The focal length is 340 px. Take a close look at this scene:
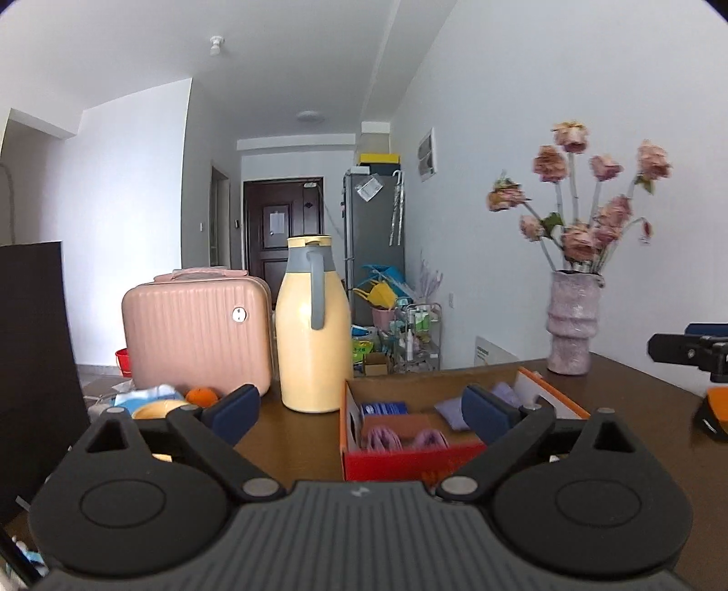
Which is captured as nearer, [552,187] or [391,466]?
[391,466]

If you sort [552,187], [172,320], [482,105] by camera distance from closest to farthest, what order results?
1. [172,320]
2. [552,187]
3. [482,105]

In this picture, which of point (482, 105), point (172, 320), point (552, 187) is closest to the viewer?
point (172, 320)

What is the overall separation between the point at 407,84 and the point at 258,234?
3.002 metres

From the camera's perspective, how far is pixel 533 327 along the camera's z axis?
1213mm

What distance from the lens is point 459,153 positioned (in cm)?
178.7

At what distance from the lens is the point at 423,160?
94.68 inches

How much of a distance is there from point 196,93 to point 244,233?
7.988ft

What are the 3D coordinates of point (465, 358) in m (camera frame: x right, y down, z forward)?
(0.599, 0.322, 1.902)

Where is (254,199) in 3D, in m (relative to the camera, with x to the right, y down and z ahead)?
(-1.570, -1.515, 4.646)

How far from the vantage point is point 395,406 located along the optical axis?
1.798ft

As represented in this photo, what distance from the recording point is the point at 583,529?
0.126 ft

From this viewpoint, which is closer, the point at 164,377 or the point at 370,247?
the point at 164,377

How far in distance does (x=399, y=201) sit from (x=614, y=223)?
275.6 centimetres

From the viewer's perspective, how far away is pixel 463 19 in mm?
1370

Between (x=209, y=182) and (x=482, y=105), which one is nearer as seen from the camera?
(x=482, y=105)

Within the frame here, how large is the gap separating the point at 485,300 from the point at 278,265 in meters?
3.707

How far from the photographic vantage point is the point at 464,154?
1.721m

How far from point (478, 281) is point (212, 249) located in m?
3.094

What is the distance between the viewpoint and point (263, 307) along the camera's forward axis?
605 millimetres

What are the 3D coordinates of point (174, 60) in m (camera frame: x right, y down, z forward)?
(-1.531, -1.983, 1.919)

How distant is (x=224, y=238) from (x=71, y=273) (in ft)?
6.509

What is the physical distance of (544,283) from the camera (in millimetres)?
1130
